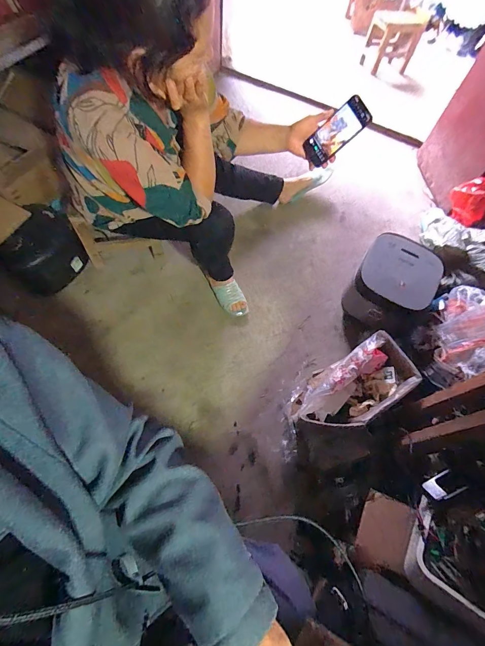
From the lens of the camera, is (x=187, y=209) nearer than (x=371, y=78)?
Yes

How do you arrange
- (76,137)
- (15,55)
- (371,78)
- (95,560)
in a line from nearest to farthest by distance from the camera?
1. (95,560)
2. (76,137)
3. (15,55)
4. (371,78)

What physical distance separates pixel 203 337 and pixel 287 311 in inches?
13.49

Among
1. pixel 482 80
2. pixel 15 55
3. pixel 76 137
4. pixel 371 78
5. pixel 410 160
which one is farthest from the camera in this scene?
pixel 371 78

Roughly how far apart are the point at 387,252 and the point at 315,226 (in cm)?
41.9

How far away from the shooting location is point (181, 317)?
124.2 cm

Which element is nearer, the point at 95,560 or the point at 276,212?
the point at 95,560

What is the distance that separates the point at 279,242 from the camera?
1455 millimetres

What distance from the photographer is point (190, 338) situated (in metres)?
1.206

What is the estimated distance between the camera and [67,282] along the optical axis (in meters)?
1.202

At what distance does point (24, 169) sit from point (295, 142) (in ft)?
2.857

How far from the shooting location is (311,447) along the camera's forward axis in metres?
1.008

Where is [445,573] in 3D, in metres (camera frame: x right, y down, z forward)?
(0.398, 0.490, 0.642)

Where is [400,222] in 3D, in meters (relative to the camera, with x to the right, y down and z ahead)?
(0.737, -0.469, 1.534)

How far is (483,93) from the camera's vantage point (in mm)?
1352

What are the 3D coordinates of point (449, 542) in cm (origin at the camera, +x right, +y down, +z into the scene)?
(42.8, 45.3, 67.7)

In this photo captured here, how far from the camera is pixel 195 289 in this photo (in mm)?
1277

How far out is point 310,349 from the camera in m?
1.229

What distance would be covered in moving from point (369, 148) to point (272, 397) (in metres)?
1.400

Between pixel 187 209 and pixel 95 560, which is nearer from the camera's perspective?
pixel 95 560

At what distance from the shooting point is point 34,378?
0.882 ft

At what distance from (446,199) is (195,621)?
185.8cm

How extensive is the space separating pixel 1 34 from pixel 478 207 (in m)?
1.740
